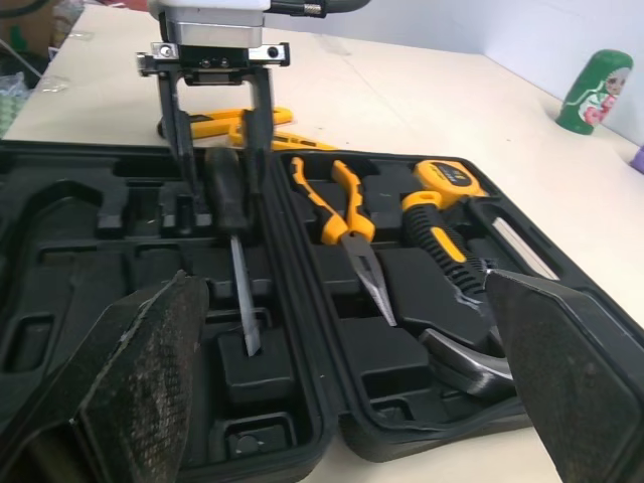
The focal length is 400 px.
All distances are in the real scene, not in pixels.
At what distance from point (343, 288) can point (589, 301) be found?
0.152m

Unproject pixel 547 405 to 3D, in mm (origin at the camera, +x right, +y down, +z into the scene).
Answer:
(42, 30, 72)

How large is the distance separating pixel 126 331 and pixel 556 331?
74mm

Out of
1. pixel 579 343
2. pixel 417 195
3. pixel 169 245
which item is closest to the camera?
pixel 579 343

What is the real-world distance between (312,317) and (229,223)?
82mm

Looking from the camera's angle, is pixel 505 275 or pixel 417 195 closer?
pixel 505 275

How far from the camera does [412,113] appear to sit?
1.673 ft

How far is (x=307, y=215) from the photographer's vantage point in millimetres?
254

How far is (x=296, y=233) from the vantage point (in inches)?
9.24

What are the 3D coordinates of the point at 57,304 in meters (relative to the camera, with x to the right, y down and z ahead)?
(-0.126, 0.029, 0.190)

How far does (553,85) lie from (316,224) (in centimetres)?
68.5

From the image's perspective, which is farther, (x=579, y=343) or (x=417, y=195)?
(x=417, y=195)

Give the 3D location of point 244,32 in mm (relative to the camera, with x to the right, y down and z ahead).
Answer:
(-40, -113, 210)

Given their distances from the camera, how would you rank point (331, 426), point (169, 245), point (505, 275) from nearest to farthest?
point (505, 275)
point (331, 426)
point (169, 245)

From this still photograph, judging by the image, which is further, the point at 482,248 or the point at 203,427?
the point at 482,248

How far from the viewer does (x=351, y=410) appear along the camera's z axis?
157 mm

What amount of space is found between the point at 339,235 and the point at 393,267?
3.9cm

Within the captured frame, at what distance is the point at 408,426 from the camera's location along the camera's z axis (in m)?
0.155

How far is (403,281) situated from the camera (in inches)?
8.76

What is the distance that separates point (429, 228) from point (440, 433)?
0.456 ft

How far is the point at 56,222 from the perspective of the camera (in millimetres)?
231

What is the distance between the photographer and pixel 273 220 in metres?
0.239

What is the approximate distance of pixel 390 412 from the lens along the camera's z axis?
0.177 m
